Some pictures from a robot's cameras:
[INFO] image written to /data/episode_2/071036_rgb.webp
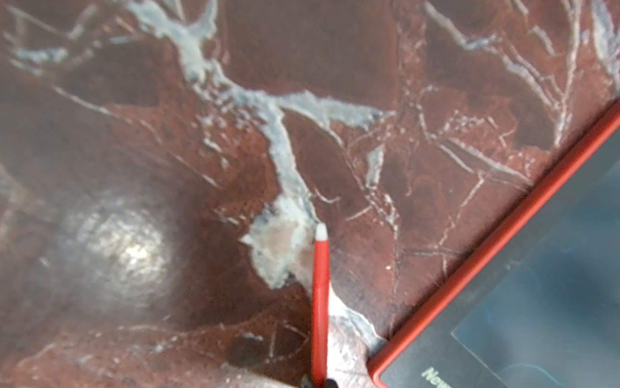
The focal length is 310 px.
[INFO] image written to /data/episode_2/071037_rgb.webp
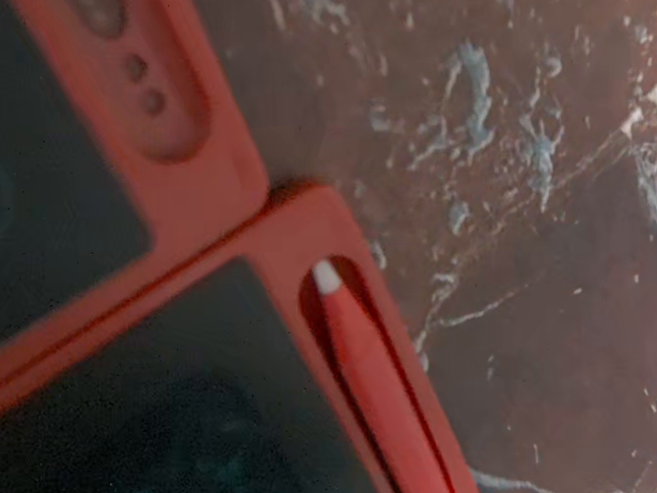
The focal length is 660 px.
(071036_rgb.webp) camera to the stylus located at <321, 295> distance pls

I'd say 81 millimetres.

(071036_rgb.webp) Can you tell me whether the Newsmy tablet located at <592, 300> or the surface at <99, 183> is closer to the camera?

It's the surface at <99, 183>.

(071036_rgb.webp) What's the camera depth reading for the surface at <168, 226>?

Estimated at 76 millimetres.

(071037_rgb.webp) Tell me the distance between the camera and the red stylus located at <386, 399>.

Estimated at 108 millimetres.

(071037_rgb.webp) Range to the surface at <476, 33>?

Approximately 105 millimetres.

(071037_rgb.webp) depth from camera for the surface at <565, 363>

134 millimetres.

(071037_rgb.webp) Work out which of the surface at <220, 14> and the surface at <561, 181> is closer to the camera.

The surface at <220, 14> is the nearer one.

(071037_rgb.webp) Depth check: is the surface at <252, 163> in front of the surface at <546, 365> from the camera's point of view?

Yes

